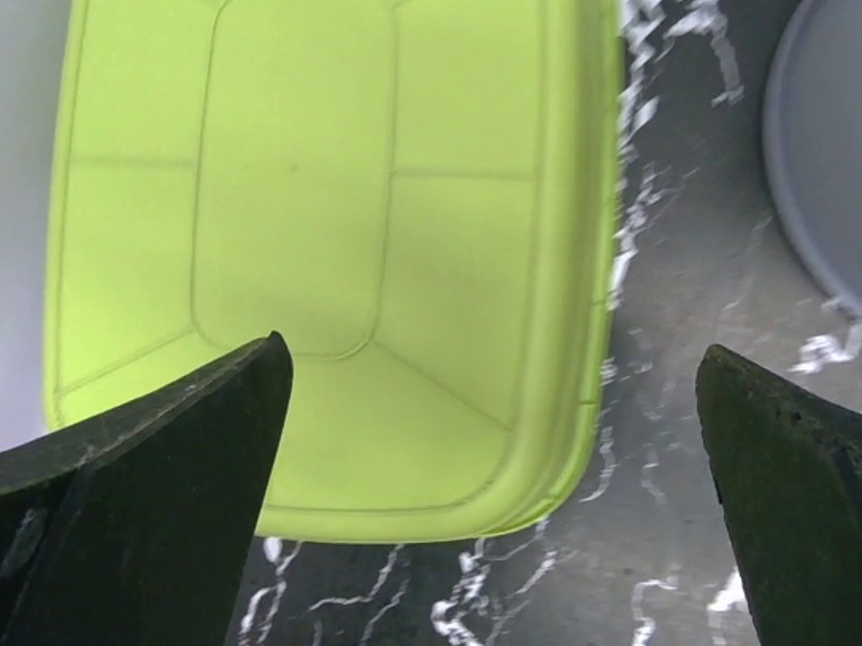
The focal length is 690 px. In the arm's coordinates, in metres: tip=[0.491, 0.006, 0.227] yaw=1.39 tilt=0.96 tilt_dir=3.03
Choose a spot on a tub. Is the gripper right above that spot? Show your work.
Tub: at (315, 202)
Going straight down, the gripper lands at: (530, 343)
Gap right in the image ≈ -0.093 m
Gap up in the image ≈ 0.060 m
Image right, in the arm's axes = (cos(yaw), sin(yaw)) = (cos(1.39), sin(1.39)) = (0.180, 0.984)
Image up, in the arm's axes = (-sin(yaw), cos(yaw)) = (-0.984, 0.180)
Move = gap right × image right + gap up × image up = -0.093 × (0.180, 0.984) + 0.060 × (-0.984, 0.180) = (-0.076, -0.081) m
New position = tip + move = (0.491, 0.006) + (-0.076, -0.081) = (0.415, -0.075) m
Length of the move = √((-0.076)² + (-0.081)²) = 0.111 m
Lined up (within 0.02 m)? 0.111 ≥ 0.02, so no
